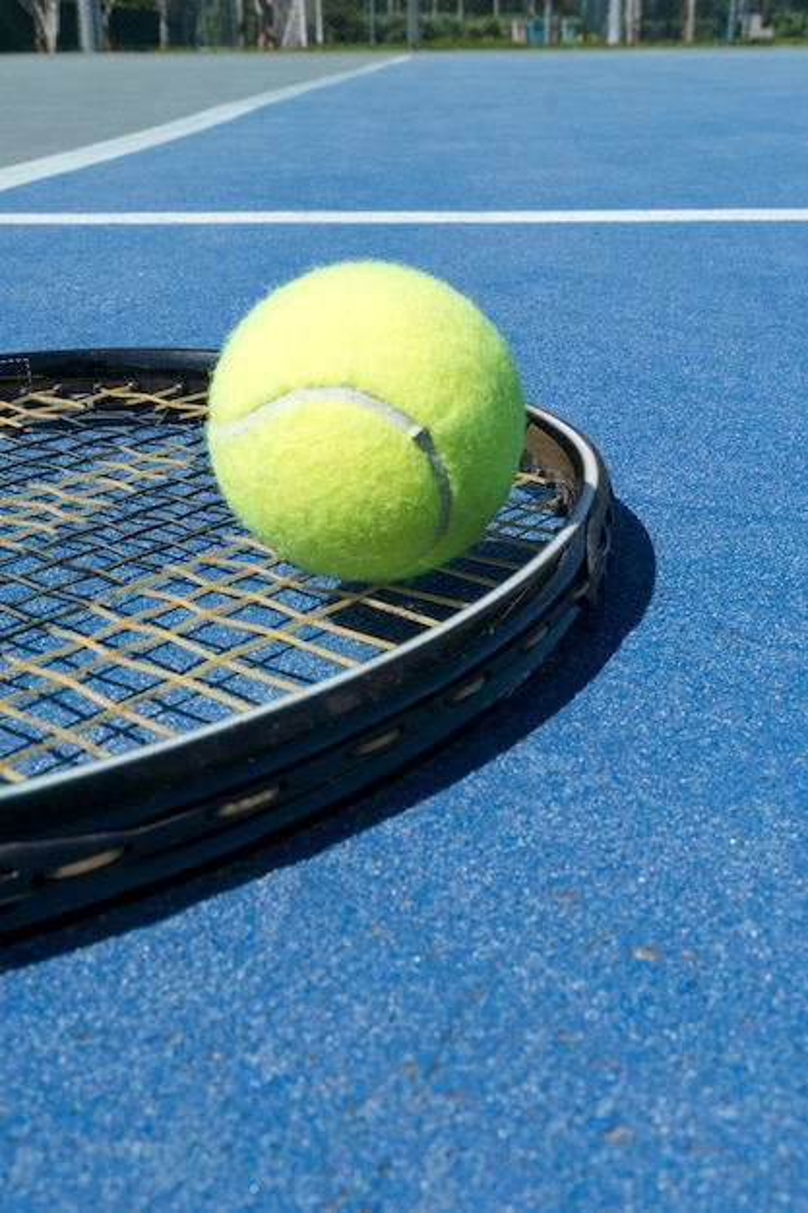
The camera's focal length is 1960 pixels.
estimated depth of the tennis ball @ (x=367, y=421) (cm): 40.6
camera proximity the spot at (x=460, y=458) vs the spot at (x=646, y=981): spot at (x=646, y=981)
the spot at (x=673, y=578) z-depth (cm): 47.4
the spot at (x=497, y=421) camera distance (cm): 41.9
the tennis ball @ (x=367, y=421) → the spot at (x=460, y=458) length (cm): 2.1
